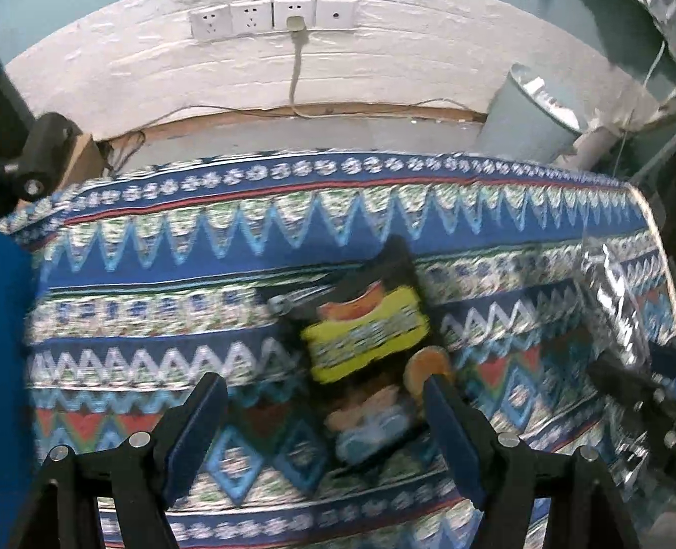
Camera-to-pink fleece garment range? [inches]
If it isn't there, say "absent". absent
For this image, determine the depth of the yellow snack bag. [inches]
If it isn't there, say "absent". 5.6 in
